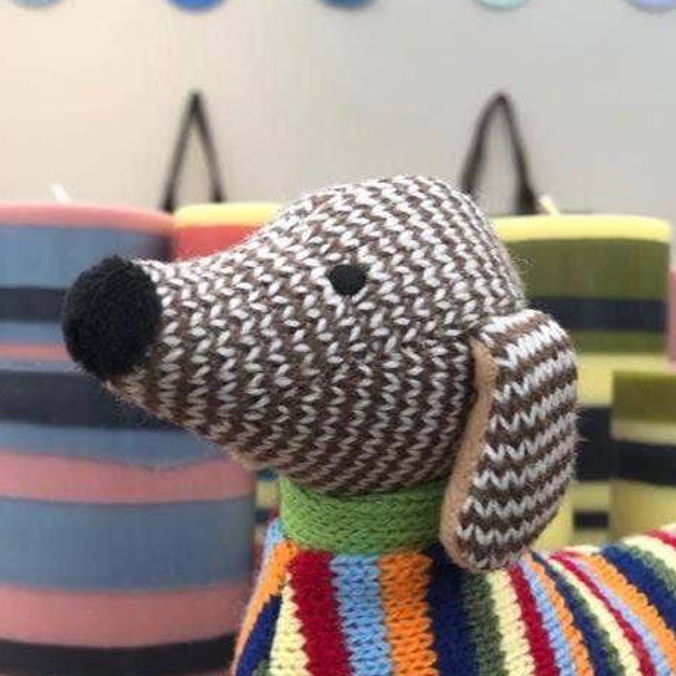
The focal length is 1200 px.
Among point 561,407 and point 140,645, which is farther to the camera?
point 140,645

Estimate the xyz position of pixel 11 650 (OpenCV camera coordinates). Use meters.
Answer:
(-0.11, 0.11, 0.42)

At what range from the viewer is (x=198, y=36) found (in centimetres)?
121

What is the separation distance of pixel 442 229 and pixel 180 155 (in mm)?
933

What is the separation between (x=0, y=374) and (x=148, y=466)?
61mm

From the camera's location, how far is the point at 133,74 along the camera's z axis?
3.95 ft

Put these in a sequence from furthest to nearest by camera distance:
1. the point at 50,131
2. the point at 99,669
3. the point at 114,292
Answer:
1. the point at 50,131
2. the point at 99,669
3. the point at 114,292

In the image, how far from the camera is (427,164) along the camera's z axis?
121cm

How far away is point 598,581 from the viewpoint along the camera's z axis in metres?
0.34

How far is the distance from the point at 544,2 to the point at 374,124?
0.21 meters

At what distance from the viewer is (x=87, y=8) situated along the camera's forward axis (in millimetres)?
1207

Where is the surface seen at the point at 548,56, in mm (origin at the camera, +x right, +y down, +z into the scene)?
(211, -281, 1217)

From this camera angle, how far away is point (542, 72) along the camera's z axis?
47.9 inches

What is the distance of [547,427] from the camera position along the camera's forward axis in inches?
10.6

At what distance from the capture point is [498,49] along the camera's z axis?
1.21 metres

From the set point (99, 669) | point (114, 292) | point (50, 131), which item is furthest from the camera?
point (50, 131)

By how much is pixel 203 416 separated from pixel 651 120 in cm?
103

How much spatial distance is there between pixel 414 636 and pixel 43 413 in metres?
0.18

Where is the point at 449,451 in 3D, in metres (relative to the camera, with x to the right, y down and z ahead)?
(0.03, 0.03, 0.28)

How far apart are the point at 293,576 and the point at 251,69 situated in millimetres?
969

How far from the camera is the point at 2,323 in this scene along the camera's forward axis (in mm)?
540

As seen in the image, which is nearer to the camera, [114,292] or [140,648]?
[114,292]

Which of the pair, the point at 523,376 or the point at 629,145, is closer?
the point at 523,376
